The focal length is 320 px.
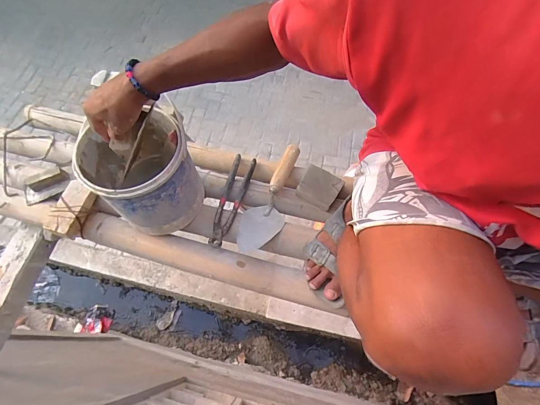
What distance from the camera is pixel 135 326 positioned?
6.816 feet

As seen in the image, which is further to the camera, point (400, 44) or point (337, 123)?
point (337, 123)

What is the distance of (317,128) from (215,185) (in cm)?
177.1

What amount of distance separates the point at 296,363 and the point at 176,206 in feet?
5.824

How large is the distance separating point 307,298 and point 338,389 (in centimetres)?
165.7

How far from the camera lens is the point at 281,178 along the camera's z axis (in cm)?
65.1

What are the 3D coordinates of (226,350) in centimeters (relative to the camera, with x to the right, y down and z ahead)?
(-28.2, 95.3, 203.0)

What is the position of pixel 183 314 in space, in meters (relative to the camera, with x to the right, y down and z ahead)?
(-0.584, 0.752, 2.121)

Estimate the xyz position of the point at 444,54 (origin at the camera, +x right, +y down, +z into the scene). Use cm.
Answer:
(11.3, -9.6, 20.4)

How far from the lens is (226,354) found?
2.017 meters

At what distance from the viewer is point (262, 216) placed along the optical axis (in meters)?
0.655

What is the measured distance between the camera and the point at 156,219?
57.5cm

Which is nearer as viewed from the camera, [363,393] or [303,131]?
[363,393]

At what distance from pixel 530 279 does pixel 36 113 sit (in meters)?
1.000

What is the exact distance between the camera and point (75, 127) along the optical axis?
0.776m

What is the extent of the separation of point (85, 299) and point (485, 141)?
2.525 m

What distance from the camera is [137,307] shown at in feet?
7.001

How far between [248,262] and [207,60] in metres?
0.377

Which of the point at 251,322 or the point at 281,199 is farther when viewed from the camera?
the point at 251,322

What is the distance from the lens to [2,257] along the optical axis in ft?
2.276

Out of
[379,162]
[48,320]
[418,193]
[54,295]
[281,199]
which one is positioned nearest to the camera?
[418,193]

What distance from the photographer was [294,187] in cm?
68.7

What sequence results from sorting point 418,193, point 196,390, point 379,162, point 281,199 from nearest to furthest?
1. point 418,193
2. point 379,162
3. point 281,199
4. point 196,390
